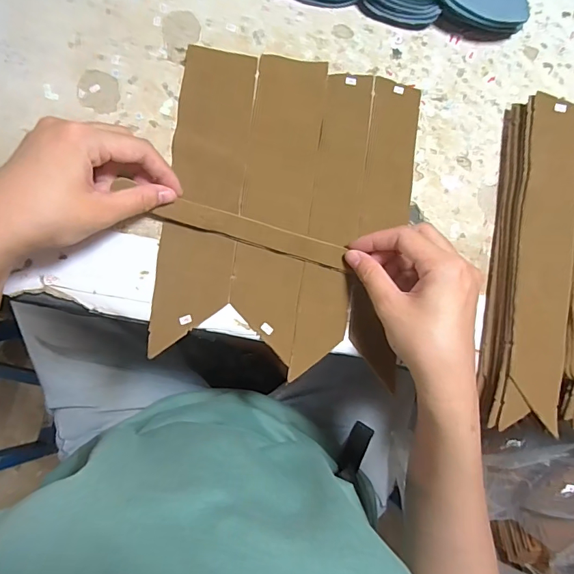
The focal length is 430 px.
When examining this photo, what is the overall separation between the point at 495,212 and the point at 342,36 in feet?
0.621

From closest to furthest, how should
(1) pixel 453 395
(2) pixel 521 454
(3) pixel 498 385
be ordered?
(1) pixel 453 395 < (3) pixel 498 385 < (2) pixel 521 454

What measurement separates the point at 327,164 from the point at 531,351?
0.665 feet

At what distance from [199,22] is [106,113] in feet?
0.339

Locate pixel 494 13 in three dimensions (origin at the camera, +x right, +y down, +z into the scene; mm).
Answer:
(162, -214, 339)

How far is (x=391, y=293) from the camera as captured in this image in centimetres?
28.5

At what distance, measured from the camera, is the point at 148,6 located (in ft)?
1.105

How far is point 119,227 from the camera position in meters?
0.318

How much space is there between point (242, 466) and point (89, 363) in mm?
278

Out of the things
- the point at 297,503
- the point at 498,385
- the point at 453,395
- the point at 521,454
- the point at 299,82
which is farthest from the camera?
the point at 521,454

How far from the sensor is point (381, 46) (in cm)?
35.8

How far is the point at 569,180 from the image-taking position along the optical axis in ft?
1.062

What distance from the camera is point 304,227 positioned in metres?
0.329

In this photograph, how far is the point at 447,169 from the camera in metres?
0.352

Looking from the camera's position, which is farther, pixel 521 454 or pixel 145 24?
pixel 521 454

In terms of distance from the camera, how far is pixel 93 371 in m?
0.474

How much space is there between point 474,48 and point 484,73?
0.024 metres

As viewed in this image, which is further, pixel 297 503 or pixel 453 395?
pixel 453 395

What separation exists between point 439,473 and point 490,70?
0.324 metres

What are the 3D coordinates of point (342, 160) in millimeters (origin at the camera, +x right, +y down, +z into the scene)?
(44, -99, 340)

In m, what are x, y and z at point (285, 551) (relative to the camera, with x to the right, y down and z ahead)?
(0.000, 0.123, 0.202)

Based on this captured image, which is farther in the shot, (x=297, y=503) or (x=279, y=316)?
(x=279, y=316)

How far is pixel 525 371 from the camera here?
1.007ft
